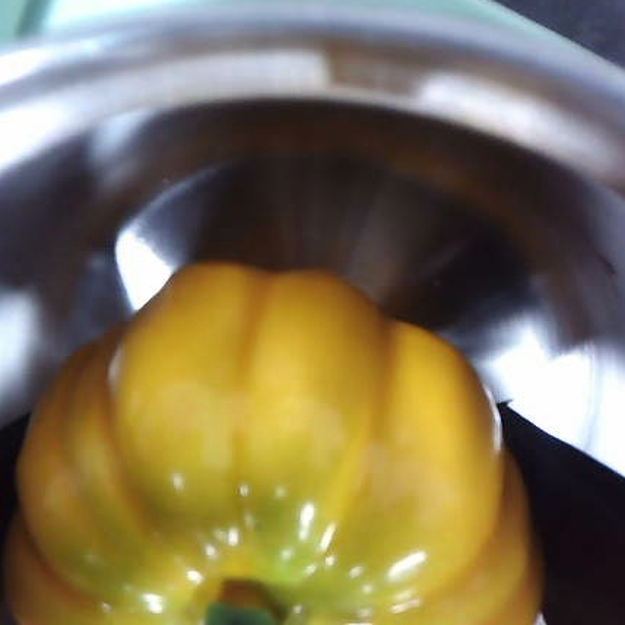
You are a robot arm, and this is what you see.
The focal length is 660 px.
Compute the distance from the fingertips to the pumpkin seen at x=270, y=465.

5.1 cm

